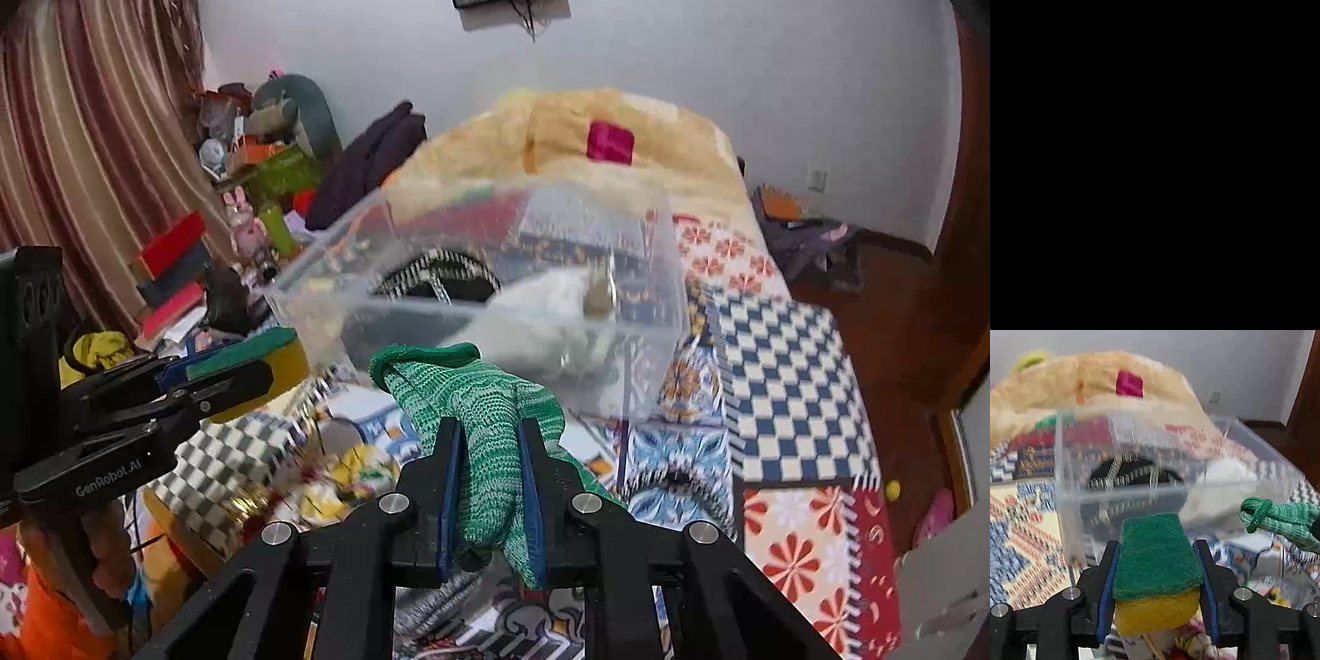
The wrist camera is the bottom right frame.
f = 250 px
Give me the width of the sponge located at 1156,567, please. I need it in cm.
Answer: Roughly 3.5 centimetres.
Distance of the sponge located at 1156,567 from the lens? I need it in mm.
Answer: It's 95 millimetres away.
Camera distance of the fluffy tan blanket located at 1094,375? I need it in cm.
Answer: 63.4 centimetres from the camera.
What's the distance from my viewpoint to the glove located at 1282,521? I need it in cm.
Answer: That's 16.2 centimetres.
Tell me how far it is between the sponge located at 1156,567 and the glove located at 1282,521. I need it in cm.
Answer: Around 11.3 centimetres.
